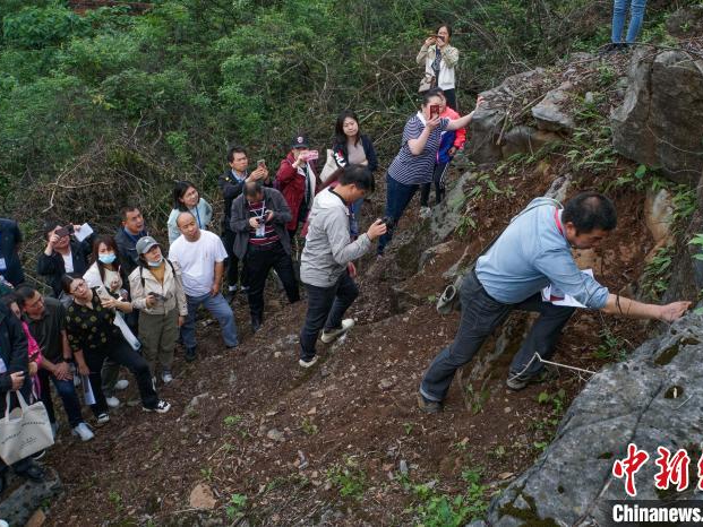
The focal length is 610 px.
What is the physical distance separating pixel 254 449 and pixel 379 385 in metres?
1.18

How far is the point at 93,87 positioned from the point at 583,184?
30.3 ft

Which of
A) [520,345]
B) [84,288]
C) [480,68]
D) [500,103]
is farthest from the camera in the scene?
[480,68]

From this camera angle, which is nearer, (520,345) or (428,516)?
(428,516)

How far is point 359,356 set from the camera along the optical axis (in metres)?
5.70

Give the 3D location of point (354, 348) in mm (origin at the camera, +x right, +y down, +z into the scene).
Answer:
(33, 822, 5817)

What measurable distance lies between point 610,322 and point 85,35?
12754mm

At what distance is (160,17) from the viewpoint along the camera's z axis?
12.2 m

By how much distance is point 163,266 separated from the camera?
6.18 meters

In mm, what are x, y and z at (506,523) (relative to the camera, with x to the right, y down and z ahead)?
(676, 1132, 2626)

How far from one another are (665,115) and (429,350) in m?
2.69

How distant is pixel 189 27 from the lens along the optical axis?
39.1 feet

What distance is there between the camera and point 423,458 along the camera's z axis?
13.9 feet

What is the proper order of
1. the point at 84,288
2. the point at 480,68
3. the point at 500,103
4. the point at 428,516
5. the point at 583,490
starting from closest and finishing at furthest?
1. the point at 583,490
2. the point at 428,516
3. the point at 84,288
4. the point at 500,103
5. the point at 480,68

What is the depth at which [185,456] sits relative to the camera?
5482 millimetres

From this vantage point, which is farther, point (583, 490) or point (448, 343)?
point (448, 343)

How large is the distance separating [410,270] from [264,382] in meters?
2.19

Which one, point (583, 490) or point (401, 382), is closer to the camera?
point (583, 490)

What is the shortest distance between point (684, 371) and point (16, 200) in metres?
10.1

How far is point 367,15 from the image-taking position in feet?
37.4

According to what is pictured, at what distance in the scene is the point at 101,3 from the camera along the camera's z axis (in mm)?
15007

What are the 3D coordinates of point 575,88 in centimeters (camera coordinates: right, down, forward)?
(239, -186, 641)

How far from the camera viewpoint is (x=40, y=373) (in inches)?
232
